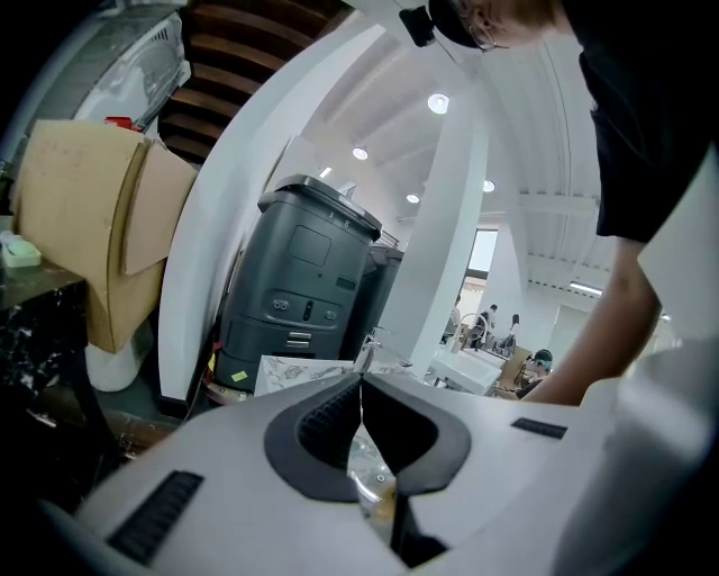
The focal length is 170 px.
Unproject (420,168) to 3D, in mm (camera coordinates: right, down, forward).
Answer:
(1858, -3699, 4311)

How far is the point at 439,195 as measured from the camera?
2.360 feet

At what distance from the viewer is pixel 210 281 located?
61.3 cm

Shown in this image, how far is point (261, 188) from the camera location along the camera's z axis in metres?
1.149

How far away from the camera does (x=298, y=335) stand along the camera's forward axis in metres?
0.673

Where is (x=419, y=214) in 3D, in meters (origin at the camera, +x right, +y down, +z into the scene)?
(0.310, -0.392, 0.801)

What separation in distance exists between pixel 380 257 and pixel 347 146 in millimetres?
5017

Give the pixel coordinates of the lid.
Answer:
(371, 478)

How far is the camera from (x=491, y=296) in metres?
4.443

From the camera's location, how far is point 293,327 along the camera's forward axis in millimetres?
656

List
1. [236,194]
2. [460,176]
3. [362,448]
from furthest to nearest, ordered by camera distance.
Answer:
1. [460,176]
2. [236,194]
3. [362,448]

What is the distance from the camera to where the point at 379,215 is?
535.1cm

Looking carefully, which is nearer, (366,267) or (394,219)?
(366,267)

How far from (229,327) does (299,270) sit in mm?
359

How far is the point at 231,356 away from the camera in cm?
55.6

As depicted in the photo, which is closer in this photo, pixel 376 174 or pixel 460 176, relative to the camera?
pixel 460 176

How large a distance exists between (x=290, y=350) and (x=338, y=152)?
217.87 inches

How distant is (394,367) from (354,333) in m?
0.612
